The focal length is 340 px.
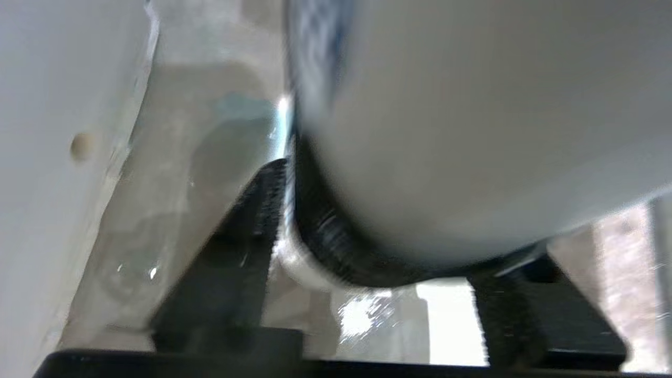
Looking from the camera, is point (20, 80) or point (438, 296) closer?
point (20, 80)

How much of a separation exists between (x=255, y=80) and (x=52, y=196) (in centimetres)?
15.9

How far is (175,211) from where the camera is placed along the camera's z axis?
233 millimetres

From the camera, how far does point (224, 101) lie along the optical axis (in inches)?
10.37

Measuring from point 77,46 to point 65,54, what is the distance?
0.036 feet

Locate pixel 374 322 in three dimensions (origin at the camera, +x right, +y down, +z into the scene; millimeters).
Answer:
(29, 95, 236)

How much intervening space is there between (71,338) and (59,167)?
0.344ft

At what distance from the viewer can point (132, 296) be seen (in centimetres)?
21.3

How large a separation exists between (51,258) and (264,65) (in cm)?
19.8

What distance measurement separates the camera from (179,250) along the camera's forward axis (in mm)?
226

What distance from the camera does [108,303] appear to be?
0.21m

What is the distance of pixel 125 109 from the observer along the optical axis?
0.23 metres

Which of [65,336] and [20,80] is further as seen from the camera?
[65,336]

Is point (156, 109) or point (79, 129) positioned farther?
point (156, 109)

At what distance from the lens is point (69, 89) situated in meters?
0.19

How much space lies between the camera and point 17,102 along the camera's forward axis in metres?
0.16

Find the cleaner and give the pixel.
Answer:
(446, 132)

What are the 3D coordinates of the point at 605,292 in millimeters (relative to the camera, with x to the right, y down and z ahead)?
(184, 71, 220)
